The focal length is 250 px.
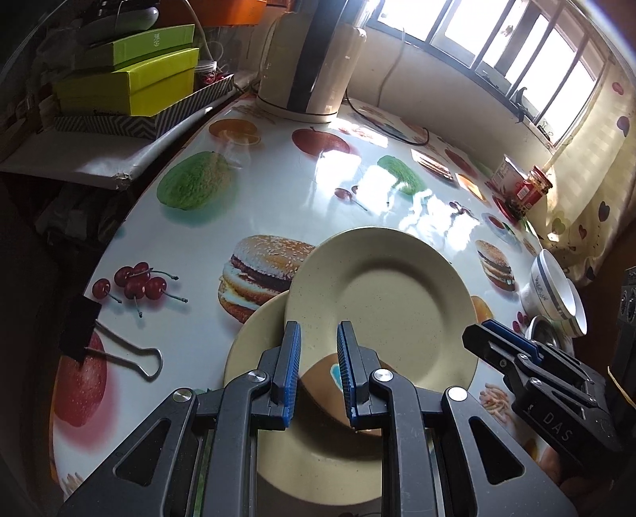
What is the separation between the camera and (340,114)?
39.0 cm

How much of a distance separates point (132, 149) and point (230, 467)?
0.340m

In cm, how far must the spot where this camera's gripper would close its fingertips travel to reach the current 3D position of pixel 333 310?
2.0

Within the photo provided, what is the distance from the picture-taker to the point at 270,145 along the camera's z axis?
0.270 meters

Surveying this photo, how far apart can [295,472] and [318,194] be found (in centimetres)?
23.9

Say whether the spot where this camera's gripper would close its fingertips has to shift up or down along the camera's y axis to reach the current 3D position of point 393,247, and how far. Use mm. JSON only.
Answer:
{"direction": "up", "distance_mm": 48}

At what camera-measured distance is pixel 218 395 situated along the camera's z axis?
6.9 centimetres

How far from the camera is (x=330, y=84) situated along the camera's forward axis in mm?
286

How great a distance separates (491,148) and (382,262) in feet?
2.276

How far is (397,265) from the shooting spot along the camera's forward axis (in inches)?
6.45

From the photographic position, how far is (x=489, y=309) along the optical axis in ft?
0.773

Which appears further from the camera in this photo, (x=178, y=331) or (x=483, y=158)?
(x=483, y=158)

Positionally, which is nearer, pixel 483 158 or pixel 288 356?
pixel 288 356

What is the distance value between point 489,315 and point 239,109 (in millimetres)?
448

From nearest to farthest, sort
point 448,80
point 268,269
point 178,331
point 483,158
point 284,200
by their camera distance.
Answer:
point 178,331
point 268,269
point 284,200
point 448,80
point 483,158

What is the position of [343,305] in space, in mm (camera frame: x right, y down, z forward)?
(17, 23, 148)

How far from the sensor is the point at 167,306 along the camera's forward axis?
0.485 ft

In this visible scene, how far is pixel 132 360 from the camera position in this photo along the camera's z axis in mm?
121

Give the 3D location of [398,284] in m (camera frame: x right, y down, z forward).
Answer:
(0.057, 0.012, 0.162)

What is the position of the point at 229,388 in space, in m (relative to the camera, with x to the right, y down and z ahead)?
(-0.028, 0.039, 0.069)

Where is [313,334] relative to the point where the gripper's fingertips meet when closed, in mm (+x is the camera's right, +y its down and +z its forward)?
(-1, 3, 3)

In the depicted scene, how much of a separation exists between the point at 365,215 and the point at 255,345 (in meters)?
0.177

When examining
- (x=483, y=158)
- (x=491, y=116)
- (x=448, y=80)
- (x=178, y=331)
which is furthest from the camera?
(x=483, y=158)

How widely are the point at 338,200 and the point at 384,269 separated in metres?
0.115

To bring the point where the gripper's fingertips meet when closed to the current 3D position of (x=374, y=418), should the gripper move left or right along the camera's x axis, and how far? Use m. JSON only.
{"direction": "right", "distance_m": 0.018}

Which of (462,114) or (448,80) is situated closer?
(448,80)

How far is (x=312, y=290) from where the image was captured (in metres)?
0.142
